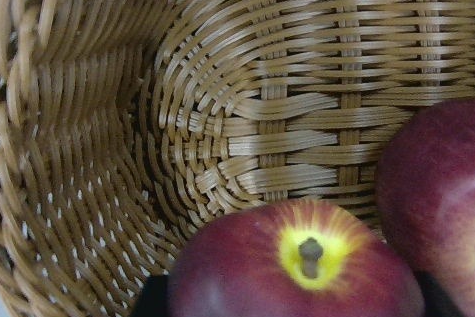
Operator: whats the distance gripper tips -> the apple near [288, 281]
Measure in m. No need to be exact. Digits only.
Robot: 0.04
